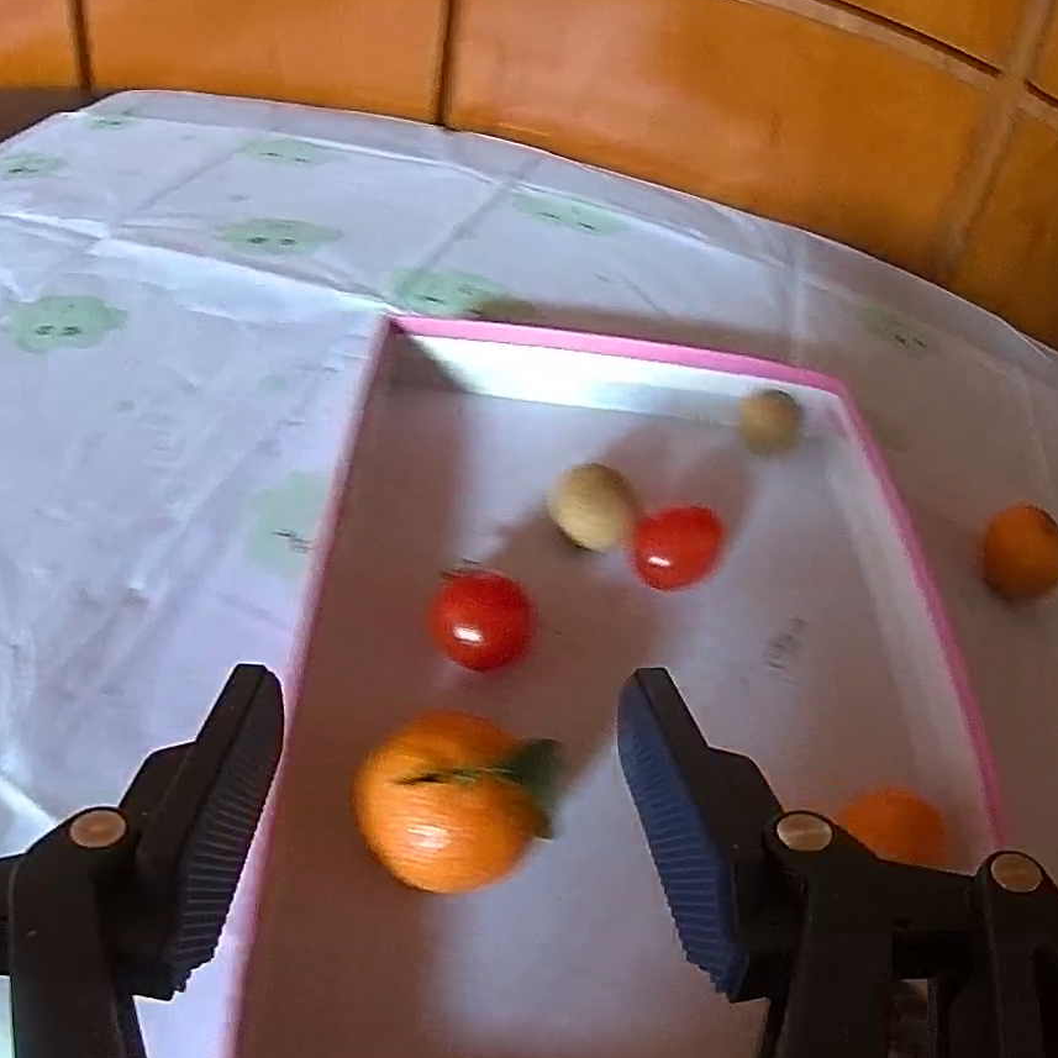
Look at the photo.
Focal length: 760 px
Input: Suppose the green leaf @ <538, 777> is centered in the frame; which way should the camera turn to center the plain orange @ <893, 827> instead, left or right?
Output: right
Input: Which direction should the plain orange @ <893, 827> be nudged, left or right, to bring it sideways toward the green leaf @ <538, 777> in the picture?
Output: left
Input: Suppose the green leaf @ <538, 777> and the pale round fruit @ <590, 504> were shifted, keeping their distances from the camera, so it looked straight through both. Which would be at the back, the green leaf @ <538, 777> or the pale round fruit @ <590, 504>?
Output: the pale round fruit
